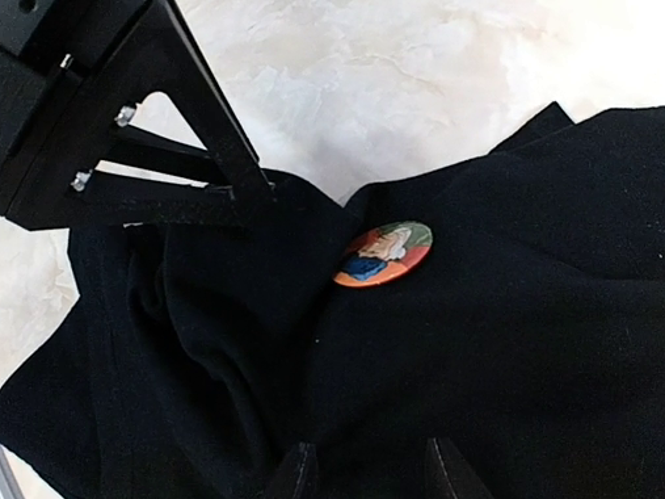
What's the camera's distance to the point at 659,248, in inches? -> The depth is 5.9 inches.
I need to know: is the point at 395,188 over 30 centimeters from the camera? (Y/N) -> N
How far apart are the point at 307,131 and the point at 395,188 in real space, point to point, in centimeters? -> That's roughly 6.5 centimeters.
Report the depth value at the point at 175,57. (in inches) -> Estimated at 3.9 inches.
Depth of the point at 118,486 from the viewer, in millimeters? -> Around 180 millimeters.
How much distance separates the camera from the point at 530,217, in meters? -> That's 0.168 meters.
